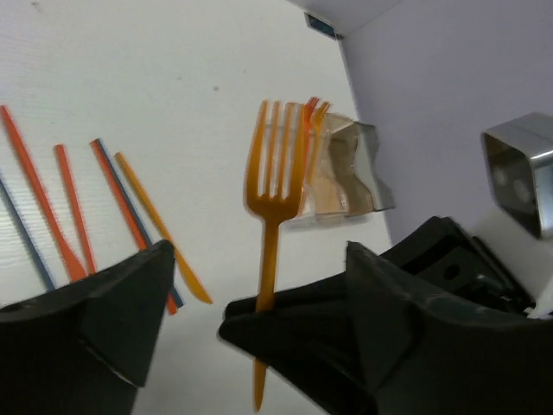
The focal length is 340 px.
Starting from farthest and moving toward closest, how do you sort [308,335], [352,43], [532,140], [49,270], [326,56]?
1. [352,43]
2. [326,56]
3. [49,270]
4. [308,335]
5. [532,140]

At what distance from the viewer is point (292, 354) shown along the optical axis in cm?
16.4

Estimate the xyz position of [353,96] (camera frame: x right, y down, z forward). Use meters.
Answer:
(0.200, -0.273, 0.807)

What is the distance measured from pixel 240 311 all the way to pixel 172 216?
8.71 inches

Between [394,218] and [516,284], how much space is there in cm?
65.8

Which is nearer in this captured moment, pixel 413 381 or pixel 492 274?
pixel 413 381

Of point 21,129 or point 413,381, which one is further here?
point 21,129

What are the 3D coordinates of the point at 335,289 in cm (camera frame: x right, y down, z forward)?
(3.2, 3.9, 16.7)

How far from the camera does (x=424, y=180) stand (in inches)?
28.17

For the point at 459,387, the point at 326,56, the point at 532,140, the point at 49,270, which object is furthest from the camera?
the point at 326,56

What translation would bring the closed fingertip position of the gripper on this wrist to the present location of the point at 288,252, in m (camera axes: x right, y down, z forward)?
(0.031, 0.043, 0.338)

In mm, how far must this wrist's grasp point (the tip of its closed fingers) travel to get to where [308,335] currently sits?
48

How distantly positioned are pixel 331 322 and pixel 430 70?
0.701 m

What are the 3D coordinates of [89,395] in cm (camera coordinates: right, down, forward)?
(-4.4, 4.5, 8.2)

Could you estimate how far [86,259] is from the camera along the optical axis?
11.79 inches

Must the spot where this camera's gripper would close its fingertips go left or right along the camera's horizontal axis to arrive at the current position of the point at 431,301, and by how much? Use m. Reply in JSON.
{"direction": "right", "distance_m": 0.044}

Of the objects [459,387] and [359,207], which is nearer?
[459,387]

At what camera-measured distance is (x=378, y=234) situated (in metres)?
0.684

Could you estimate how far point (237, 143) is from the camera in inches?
18.19

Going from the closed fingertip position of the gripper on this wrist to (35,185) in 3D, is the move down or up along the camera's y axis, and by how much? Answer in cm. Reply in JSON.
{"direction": "up", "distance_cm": 3.8}

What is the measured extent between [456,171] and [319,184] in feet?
1.012

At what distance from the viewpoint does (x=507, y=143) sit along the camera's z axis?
0.135m

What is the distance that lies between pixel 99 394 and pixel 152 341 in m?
0.036

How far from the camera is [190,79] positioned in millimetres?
428

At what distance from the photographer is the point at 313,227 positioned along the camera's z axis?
542 mm

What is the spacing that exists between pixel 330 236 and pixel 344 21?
0.502 m

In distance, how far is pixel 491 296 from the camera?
0.411 ft
